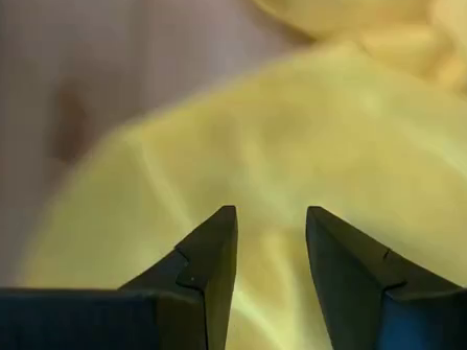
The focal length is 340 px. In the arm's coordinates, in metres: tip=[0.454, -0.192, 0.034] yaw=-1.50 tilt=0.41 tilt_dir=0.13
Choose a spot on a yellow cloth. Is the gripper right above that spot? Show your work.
Yellow cloth: pixel (357, 131)
Where the gripper would land: (273, 219)
Gap right in the picture ≈ 0.031 m
Gap up in the picture ≈ 0.032 m
Picture right, in the arm's axes = (cos(yaw), sin(yaw)) = (cos(-1.50), sin(-1.50)) = (0.071, -0.997)
Picture up, in the arm's axes = (-sin(yaw), cos(yaw)) = (0.997, 0.071)
Move = gap right × picture right + gap up × picture up = 0.031 × (0.071, -0.997) + 0.032 × (0.997, 0.071) = (0.034, -0.029) m
Target = tip + move = (0.454, -0.192) + (0.034, -0.029) = (0.488, -0.221) m
Distance to move = √(0.034² + (-0.029)²) = 0.045 m
Lined up (within 0.02 m)? 0.045 ≥ 0.02, so no
